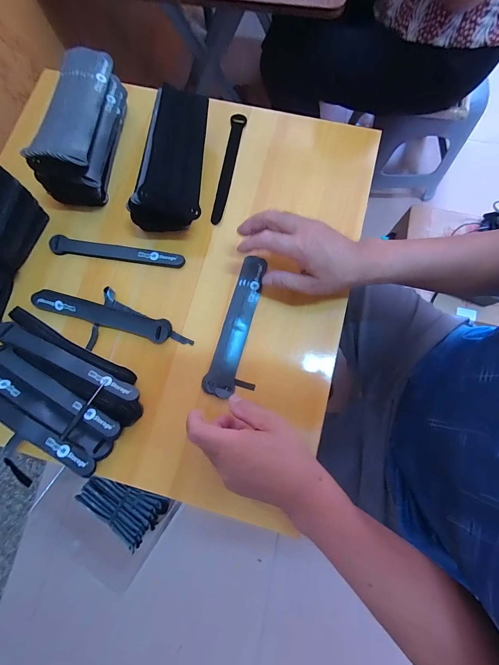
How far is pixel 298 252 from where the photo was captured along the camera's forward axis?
32.0cm

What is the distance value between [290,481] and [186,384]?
191mm

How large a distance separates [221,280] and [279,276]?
9.9cm

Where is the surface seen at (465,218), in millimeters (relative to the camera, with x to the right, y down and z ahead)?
(536, -284, 702)

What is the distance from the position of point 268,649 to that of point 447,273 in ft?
3.27

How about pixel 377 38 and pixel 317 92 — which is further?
pixel 317 92

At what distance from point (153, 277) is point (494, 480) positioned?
1.449 ft

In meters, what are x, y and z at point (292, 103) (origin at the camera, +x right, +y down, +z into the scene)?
(0.110, -0.585, 0.722)

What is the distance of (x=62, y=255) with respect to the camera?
420 millimetres

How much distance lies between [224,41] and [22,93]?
0.43m

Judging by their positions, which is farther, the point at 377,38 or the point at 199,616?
the point at 199,616

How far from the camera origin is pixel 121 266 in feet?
1.35

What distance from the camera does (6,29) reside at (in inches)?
19.36

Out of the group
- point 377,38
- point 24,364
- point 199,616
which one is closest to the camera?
point 24,364

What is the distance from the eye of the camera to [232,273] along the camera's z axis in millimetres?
407

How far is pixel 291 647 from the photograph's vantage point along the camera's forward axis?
73.7 cm

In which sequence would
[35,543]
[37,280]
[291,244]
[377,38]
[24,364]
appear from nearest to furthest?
[291,244] < [24,364] < [37,280] < [377,38] < [35,543]

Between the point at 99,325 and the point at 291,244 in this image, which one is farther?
the point at 99,325

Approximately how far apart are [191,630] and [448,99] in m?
1.43

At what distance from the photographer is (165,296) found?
418mm

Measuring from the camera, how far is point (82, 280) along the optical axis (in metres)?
0.41

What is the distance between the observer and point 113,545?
0.74 m

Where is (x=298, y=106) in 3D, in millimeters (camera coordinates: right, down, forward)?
(125, -581, 727)
